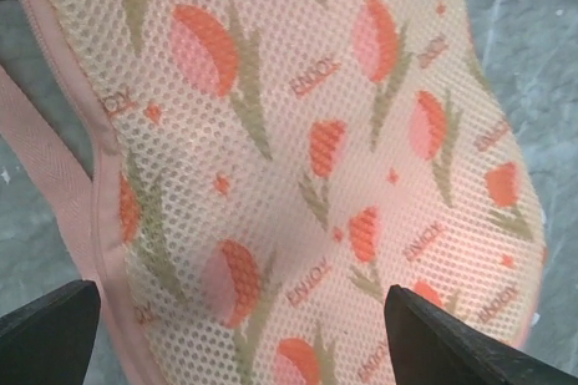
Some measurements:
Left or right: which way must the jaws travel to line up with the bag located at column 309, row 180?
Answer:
right
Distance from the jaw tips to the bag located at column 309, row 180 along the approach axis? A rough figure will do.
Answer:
Estimated 2 in.
